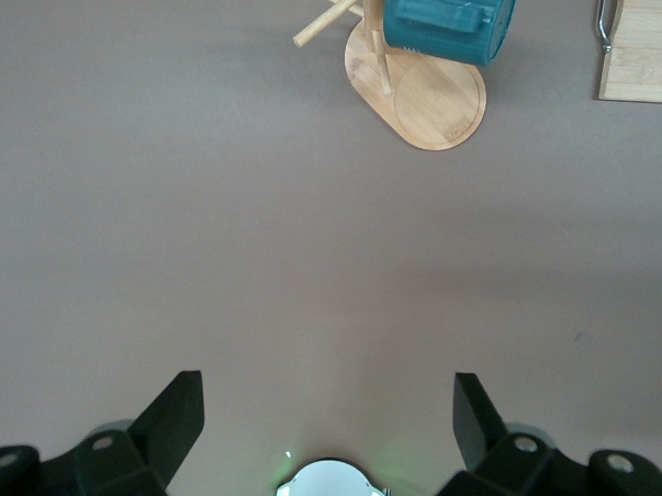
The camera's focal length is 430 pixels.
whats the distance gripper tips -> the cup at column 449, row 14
30.4 cm

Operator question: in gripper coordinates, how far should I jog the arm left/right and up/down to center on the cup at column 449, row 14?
8.5 cm to the right, 22.2 cm up

